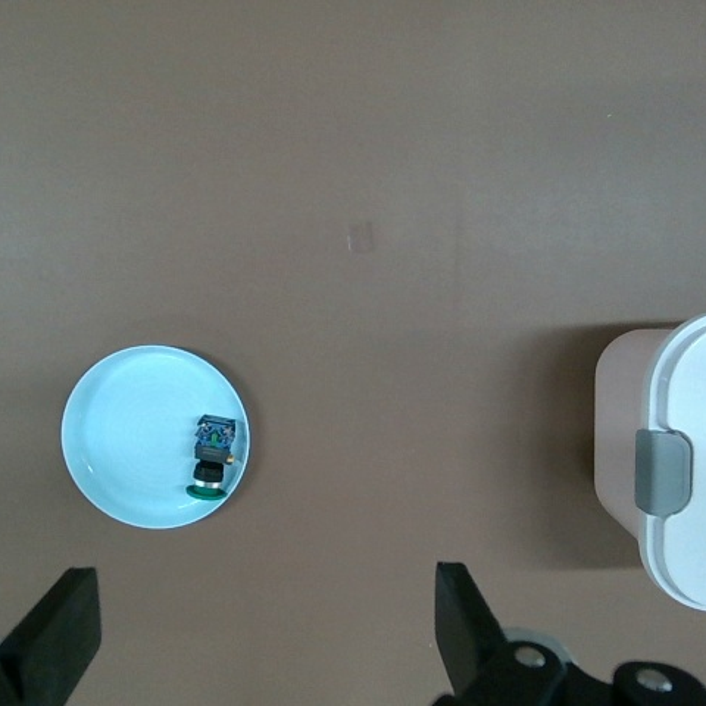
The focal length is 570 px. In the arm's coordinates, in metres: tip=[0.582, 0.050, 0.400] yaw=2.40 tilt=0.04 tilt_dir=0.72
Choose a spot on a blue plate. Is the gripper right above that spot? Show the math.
Blue plate: pixel (136, 408)
Going straight down, the gripper lands at: (298, 370)
Gap right in the image ≈ -0.163 m
Gap up in the image ≈ -0.035 m
Image right, in the arm's axes = (cos(yaw), sin(yaw)) = (cos(2.40), sin(2.40)) = (-0.737, 0.675)
Image up, in the arm's axes = (-sin(yaw), cos(yaw)) = (-0.675, -0.737)
Move = gap right * image right + gap up * image up = -0.163 * (-0.737, 0.675) + (-0.035) * (-0.675, -0.737) = (0.144, -0.084) m
New position = tip + move = (0.582, 0.050) + (0.144, -0.084) = (0.726, -0.034) m
Length of the move = sqrt(0.144^2 + (-0.084)^2) = 0.167 m
Lined up (within 0.02 m)? 0.167 >= 0.02, so no
